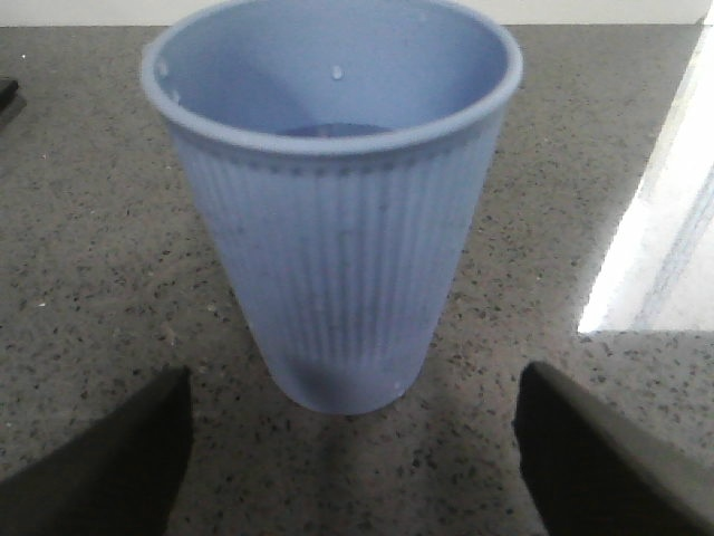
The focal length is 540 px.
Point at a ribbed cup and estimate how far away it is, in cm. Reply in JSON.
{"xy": [336, 212], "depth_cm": 10.2}
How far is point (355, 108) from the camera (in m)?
0.169
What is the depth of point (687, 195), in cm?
26.4
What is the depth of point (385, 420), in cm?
17.5
